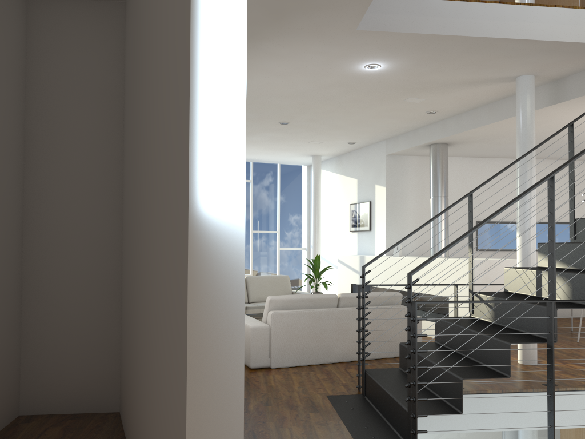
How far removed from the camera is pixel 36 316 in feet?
9.50

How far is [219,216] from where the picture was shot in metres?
1.17

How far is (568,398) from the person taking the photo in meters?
3.48

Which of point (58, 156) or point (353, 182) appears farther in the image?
point (353, 182)

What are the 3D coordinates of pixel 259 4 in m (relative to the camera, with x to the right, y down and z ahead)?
(-0.20, -1.36, 3.02)

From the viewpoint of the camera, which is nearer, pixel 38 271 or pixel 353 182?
pixel 38 271

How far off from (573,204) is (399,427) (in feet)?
6.64

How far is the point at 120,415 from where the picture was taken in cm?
285

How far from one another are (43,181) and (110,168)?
0.38m

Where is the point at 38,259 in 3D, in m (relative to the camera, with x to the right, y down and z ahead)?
(-1.46, 0.15, 2.90)

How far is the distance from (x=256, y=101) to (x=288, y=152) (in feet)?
9.13

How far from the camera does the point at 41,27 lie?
9.64 ft

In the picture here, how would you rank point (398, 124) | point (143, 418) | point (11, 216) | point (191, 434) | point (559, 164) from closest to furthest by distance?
1. point (191, 434)
2. point (143, 418)
3. point (11, 216)
4. point (398, 124)
5. point (559, 164)

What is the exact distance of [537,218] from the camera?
278 inches

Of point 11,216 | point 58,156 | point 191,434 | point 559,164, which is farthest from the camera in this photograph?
point 559,164

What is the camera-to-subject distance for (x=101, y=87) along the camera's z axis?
2.97 metres

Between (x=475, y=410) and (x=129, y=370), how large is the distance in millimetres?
2293

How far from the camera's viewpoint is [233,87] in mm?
1188

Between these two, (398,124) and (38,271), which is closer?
(38,271)

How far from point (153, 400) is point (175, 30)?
3.67ft

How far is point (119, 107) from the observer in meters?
2.98

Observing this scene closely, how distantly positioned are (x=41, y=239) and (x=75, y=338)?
60 centimetres

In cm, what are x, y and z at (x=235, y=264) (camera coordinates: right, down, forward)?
(-13, 7, 118)
